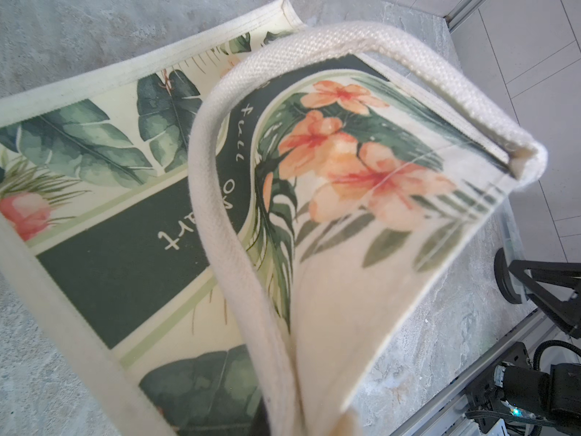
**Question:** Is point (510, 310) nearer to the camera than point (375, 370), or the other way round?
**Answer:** point (375, 370)

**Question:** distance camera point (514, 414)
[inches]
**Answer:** 15.2 in

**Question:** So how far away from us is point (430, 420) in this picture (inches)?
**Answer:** 13.9 in

